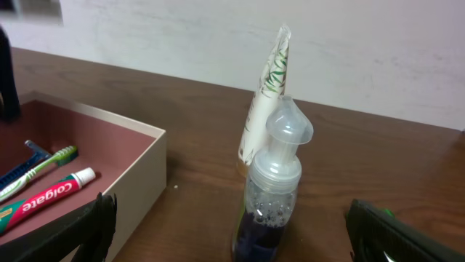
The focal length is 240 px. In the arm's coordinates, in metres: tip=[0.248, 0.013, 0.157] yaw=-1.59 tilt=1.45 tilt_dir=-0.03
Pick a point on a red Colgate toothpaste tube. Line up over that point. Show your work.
Red Colgate toothpaste tube: pixel (17, 211)
Where the gripper would land: below the picture
Gap right in the picture ≈ -0.204 m
Gap up in the picture ≈ 0.092 m
Picture right, in the arm's axes = (cos(yaw), sin(yaw)) = (cos(-1.59), sin(-1.59)) = (-0.019, -1.000)
Picture up, in the arm's axes = (-sin(yaw), cos(yaw)) = (1.000, -0.019)
Move = gap right × picture right + gap up × picture up = -0.204 × (-0.019, -1.000) + 0.092 × (1.000, -0.019) = (0.096, 0.202) m
Goal = tip + move = (0.248, 0.013) + (0.096, 0.202) = (0.344, 0.215) m
Distance to move = √(0.096² + 0.202²) = 0.224 m
Lined up before moving (within 0.02 m)? 0.224 ≥ 0.02, so no
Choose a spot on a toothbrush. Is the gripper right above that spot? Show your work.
Toothbrush: pixel (63, 156)
Where the gripper would land: below the picture
Gap right in the picture ≈ -0.206 m
Gap up in the picture ≈ 0.174 m
Picture right, in the arm's axes = (cos(yaw), sin(yaw)) = (cos(-1.59), sin(-1.59)) = (-0.019, -1.000)
Picture up, in the arm's axes = (-sin(yaw), cos(yaw)) = (1.000, -0.019)
Move = gap right × picture right + gap up × picture up = -0.206 × (-0.019, -1.000) + 0.174 × (1.000, -0.019) = (0.178, 0.203) m
Goal = tip + move = (0.248, 0.013) + (0.178, 0.203) = (0.426, 0.216) m
Distance to move = √(0.178² + 0.203²) = 0.270 m
Lined up (within 0.02 m)? 0.270 ≥ 0.02, so no
